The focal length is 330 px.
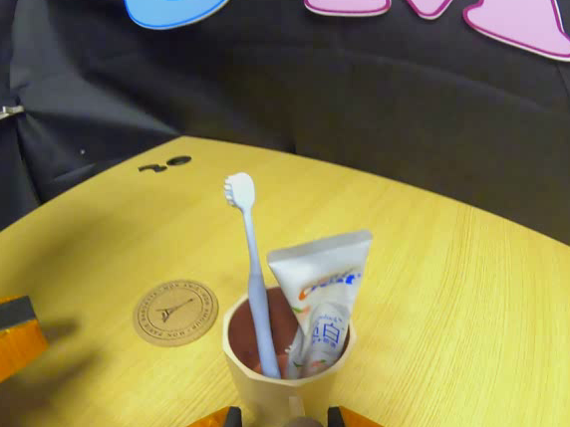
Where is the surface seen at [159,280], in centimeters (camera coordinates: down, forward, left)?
(7.9, 32.9, 13.8)

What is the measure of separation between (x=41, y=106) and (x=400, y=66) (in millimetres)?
926

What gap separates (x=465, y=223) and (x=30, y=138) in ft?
3.670

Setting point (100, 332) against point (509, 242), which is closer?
point (100, 332)

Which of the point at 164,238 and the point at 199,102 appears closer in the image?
the point at 164,238

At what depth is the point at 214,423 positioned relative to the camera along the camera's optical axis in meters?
0.106

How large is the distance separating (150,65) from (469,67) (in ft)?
2.090

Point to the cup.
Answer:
(289, 373)

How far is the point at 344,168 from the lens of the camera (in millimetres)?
580

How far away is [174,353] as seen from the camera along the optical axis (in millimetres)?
242

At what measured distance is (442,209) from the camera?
0.453m

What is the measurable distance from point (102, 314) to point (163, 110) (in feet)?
2.056

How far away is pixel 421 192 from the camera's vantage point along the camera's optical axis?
0.500 m

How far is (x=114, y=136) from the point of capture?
0.797 metres

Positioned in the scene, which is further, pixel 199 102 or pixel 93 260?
pixel 199 102

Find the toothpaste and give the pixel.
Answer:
[321,299]

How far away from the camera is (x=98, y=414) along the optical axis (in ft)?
0.588

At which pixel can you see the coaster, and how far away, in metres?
(175, 312), 0.286 metres

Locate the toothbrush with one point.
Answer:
(259,304)

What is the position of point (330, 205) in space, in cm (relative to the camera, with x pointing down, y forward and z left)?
(-1.4, 46.2, -6.5)

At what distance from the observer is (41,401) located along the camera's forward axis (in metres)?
0.180

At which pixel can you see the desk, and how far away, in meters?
(490,323), 0.258 meters
